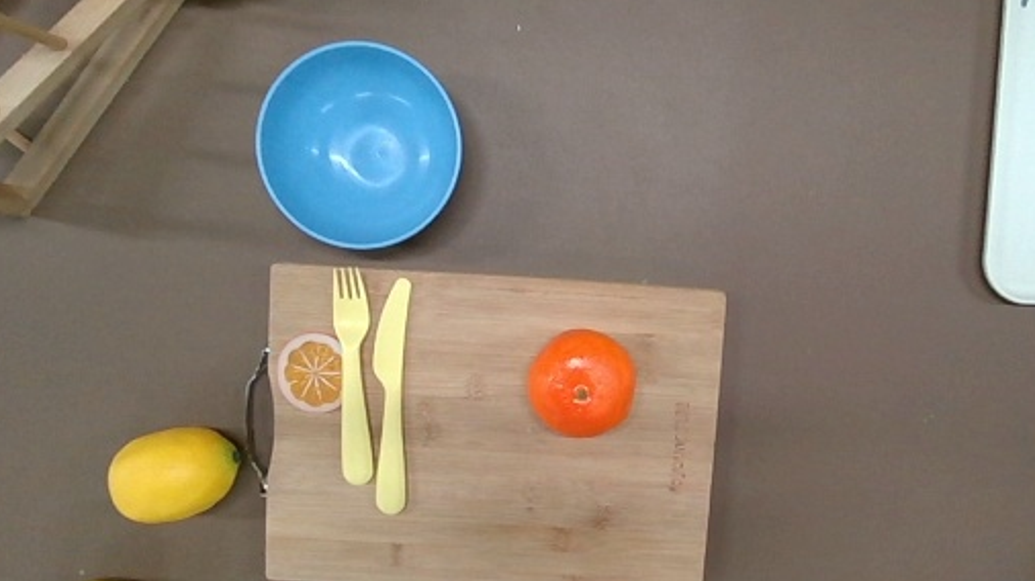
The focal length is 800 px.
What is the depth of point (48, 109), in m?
0.56
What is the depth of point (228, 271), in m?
0.58
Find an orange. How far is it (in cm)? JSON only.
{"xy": [583, 373], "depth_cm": 52.5}
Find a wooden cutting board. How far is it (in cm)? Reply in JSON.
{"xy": [520, 510], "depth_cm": 59.2}
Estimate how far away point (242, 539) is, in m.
0.60
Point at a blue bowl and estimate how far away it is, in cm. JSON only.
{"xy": [356, 138], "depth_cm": 56.1}
